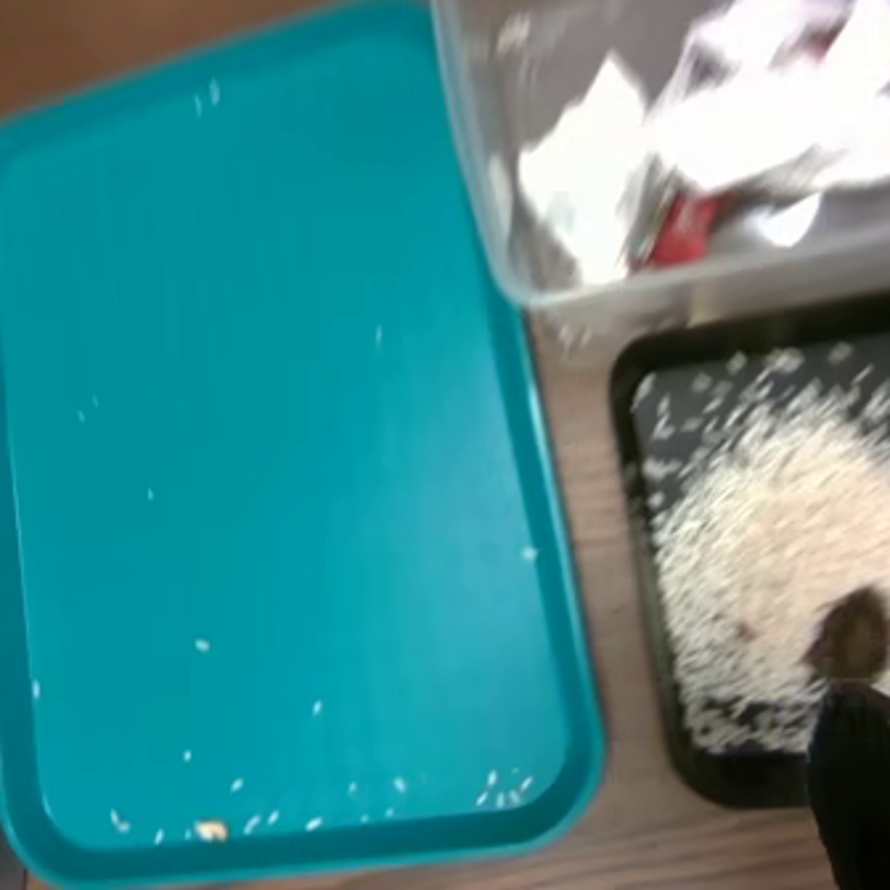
1. Where is the teal tray at (287, 660) left-right relative to the gripper fingers, and how far? Round it.
Left by 5 centimetres
2. Distance of the teal tray at (287, 660) from the lens? Round it.
41 centimetres
